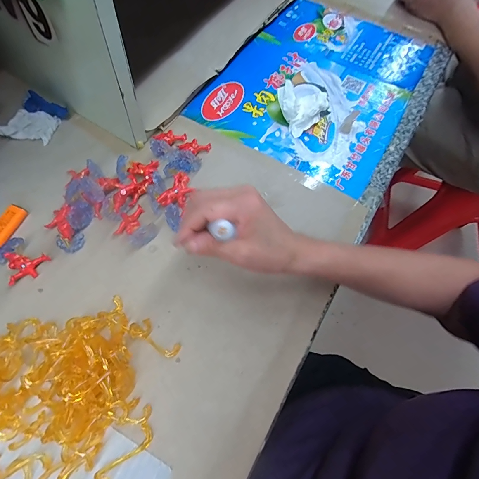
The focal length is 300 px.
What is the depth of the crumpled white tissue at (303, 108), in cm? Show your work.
Edge pixels: (298, 84), (298, 137)
Physical span ≈ 8.2 cm
Span in pixels = 137 − 84 = 53 px
Distance = focal length × physical span / span in pixels = 300 × 8.2 / 53 = 46.4 cm
